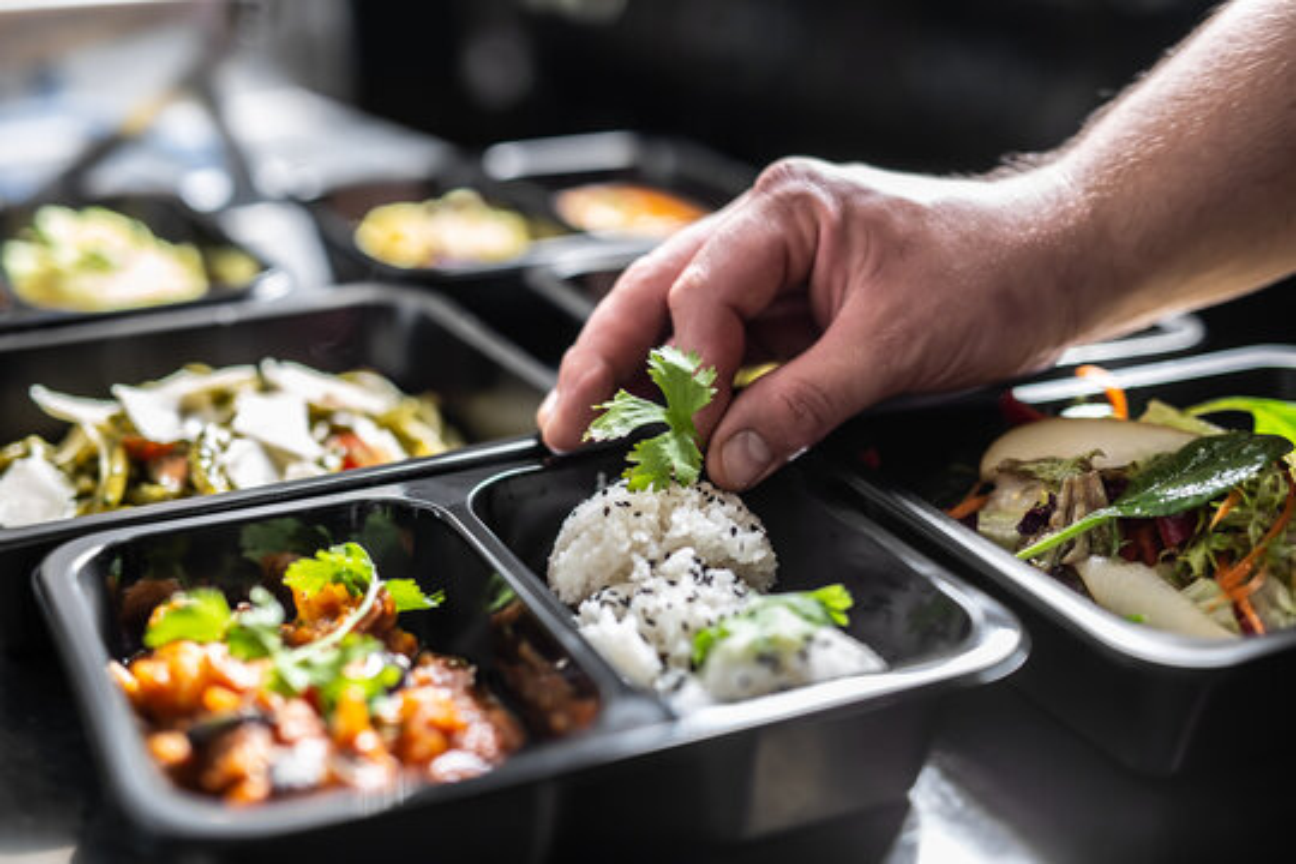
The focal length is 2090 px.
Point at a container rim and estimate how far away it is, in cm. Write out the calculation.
Pixel: (524, 766)
Edge pixels: (78, 694), (1021, 658)
Size in the image = sqrt((1021 - 78)^2 + (694 - 658)^2) = 944 px
True size: about 19.2 cm
Distance = focal length * true size / size in the image = 2090 * 19.2 / 944 = 42.5 cm
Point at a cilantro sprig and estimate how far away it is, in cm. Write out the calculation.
Pixel: (267, 622)
Edge pixels: (145, 632), (442, 598)
Size in the image = sqrt((442 - 145)^2 + (632 - 598)^2) = 299 px
True size: about 6.5 cm
Distance = focal length * true size / size in the image = 2090 * 6.5 / 299 = 45.4 cm
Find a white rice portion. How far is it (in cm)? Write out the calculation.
Pixel: (654, 536)
Edge pixels: (550, 553), (764, 529)
Size in the image = sqrt((764 - 550)^2 + (553 - 529)^2) = 215 px
True size: about 5.2 cm
Distance = focal length * true size / size in the image = 2090 * 5.2 / 215 = 50.5 cm
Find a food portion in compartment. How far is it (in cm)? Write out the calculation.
Pixel: (306, 687)
Edge pixels: (109, 668), (517, 721)
Size in the image = sqrt((517 - 109)^2 + (721 - 668)^2) = 411 px
True size: about 8.7 cm
Distance = focal length * true size / size in the image = 2090 * 8.7 / 411 = 44.2 cm
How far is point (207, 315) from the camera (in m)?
0.695
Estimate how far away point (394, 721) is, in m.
0.441
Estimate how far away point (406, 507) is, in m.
0.513
